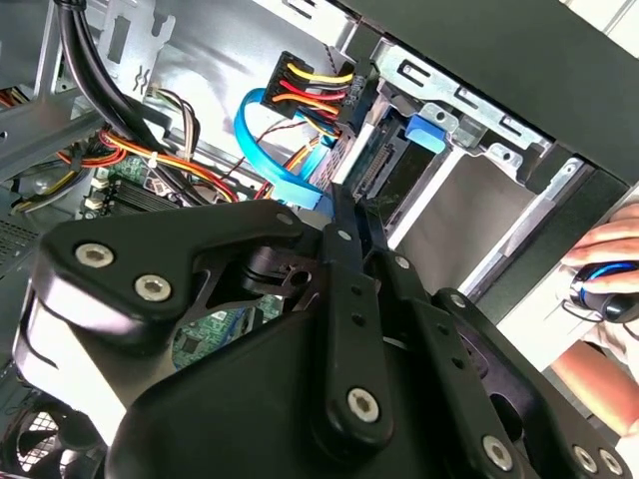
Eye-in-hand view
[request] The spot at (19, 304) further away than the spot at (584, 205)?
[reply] yep
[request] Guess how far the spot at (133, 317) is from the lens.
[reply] The depth is 6.4 centimetres.
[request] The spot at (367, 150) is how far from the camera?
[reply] It's roughly 18.1 centimetres from the lens.
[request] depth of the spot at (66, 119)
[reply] It's about 23.8 centimetres away.
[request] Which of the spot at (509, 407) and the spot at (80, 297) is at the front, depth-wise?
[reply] Pretty sure it's the spot at (80, 297).
